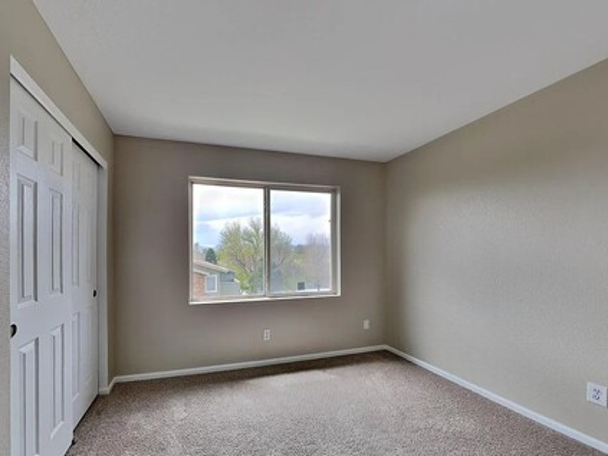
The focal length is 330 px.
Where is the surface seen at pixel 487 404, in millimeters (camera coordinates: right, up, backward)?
(1377, -1383, -2861)

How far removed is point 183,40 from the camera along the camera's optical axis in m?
1.63

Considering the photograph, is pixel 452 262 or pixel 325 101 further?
pixel 452 262

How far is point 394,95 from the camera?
250 cm

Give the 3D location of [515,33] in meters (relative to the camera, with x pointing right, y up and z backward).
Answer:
(1.07, 1.03, -1.96)

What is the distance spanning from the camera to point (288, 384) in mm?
2922

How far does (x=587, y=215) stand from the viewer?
246 cm

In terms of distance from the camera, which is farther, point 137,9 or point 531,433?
point 531,433

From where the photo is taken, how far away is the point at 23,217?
4.08ft

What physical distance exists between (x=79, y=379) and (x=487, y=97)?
3590 mm

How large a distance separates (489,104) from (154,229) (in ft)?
9.78

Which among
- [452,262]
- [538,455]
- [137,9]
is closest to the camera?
[137,9]

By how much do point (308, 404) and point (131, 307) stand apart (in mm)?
1739

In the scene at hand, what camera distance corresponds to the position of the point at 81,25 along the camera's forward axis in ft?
4.61

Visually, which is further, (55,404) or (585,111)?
(585,111)

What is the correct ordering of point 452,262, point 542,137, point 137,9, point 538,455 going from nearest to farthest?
point 137,9 < point 538,455 < point 542,137 < point 452,262

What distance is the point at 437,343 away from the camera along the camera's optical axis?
346 cm

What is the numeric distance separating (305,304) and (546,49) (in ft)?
8.95

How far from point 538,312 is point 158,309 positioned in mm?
3016

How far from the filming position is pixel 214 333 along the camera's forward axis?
10.2ft

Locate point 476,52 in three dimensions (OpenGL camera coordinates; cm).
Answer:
(94, 101, -208)

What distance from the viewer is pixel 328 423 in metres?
2.37

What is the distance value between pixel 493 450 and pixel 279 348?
6.08 feet
